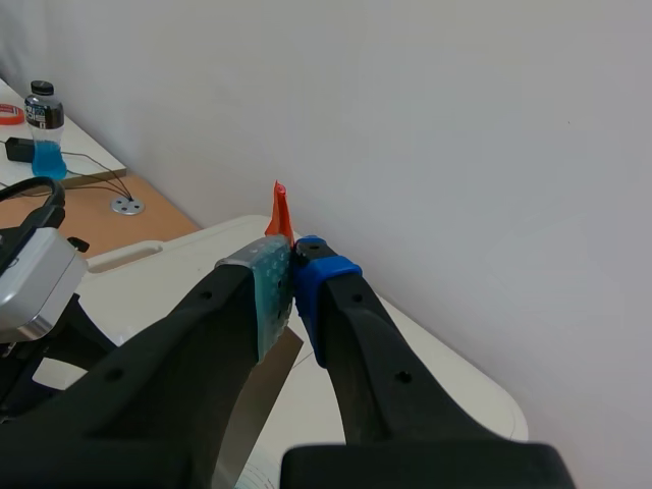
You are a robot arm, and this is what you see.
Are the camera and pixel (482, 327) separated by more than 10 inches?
Yes
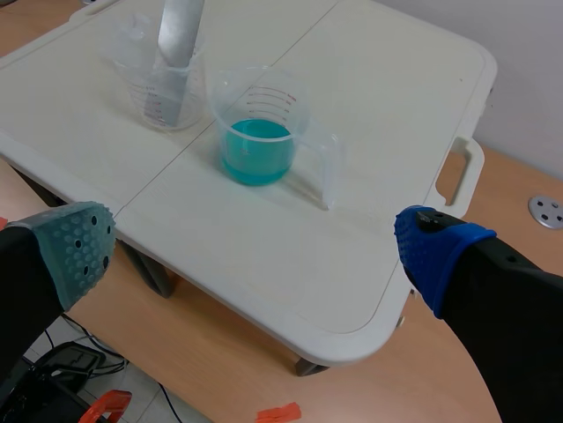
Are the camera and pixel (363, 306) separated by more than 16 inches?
No
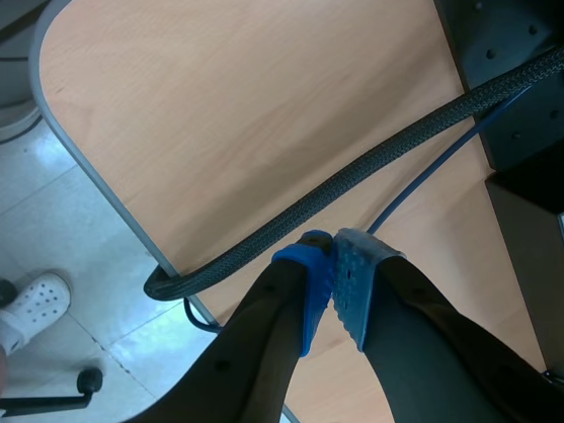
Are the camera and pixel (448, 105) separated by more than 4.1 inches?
Yes
